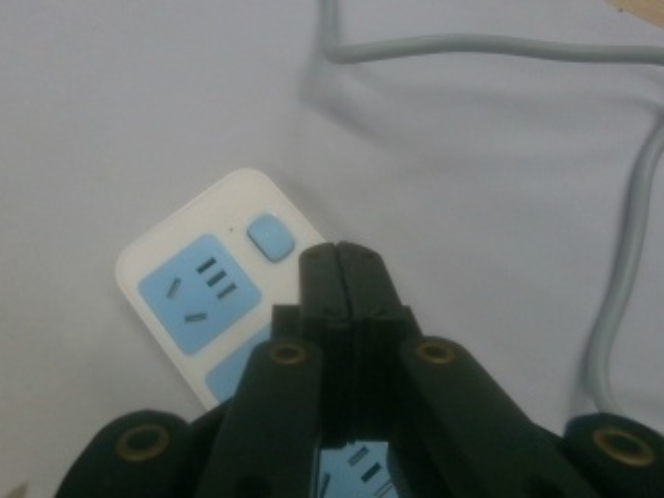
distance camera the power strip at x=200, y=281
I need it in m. The camera is 0.162 m from the power strip at x=200, y=281.
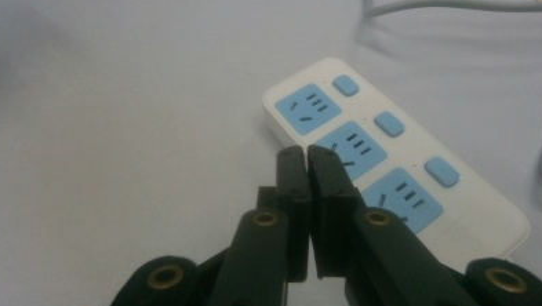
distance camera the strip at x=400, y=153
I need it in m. The camera is 0.177 m from the strip at x=400, y=153.
